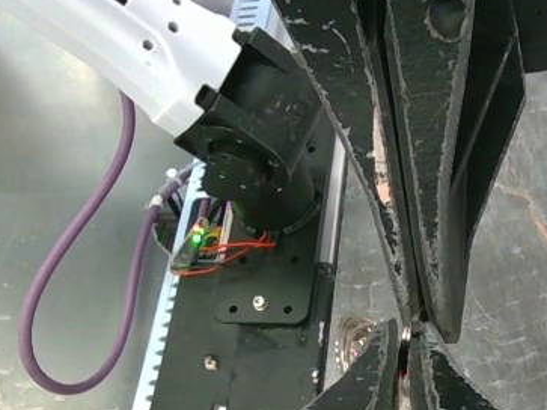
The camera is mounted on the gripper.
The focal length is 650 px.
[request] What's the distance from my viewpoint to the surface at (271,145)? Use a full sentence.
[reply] The surface at (271,145) is at a depth of 15.3 inches.
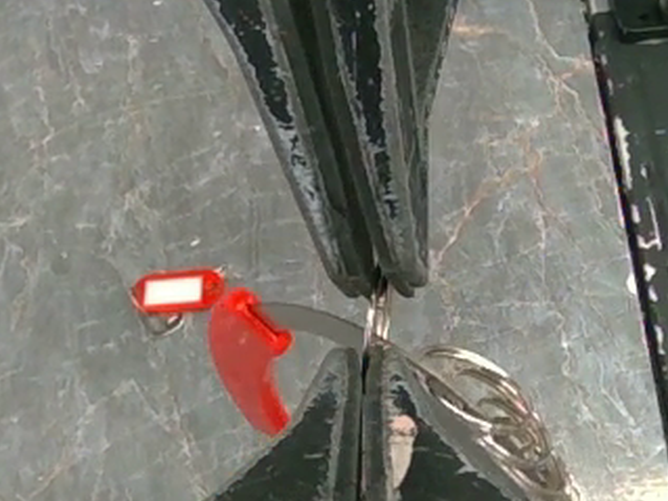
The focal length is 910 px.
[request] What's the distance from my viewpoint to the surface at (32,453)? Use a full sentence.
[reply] The surface at (32,453) is at a depth of 17.6 inches.
